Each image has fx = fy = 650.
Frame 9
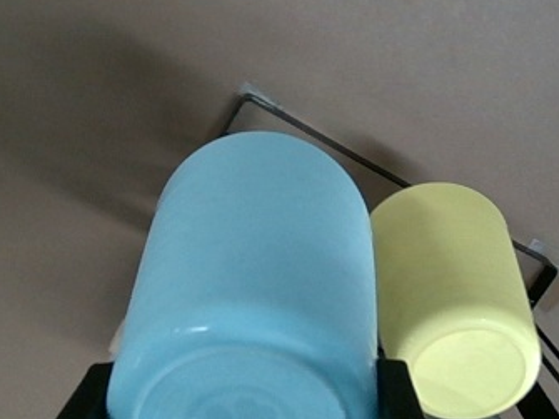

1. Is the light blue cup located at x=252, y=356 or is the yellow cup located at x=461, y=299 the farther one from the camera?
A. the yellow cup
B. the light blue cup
A
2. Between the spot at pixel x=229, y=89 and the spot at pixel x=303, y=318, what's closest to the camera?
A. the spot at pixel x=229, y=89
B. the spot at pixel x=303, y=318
B
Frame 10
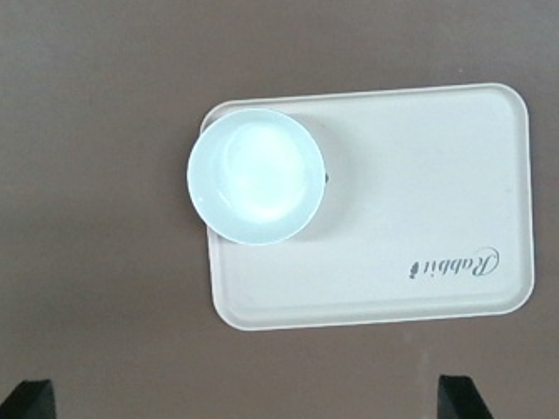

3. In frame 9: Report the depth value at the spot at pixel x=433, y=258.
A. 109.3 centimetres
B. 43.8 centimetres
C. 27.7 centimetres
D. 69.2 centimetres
C
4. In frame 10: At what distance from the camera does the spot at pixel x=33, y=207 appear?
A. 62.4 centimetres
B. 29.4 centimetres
A
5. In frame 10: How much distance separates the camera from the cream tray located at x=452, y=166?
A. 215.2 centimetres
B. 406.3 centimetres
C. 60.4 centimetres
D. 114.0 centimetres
C
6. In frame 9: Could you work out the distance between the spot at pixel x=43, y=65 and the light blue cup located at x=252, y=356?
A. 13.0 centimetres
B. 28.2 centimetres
B
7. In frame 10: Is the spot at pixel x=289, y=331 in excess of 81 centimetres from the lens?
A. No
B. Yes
A
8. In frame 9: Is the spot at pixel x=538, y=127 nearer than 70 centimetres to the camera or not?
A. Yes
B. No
A
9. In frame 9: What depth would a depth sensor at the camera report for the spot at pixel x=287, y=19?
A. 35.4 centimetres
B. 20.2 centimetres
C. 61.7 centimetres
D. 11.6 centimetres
A
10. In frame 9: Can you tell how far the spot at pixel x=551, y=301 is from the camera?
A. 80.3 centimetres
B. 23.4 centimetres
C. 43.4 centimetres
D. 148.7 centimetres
C
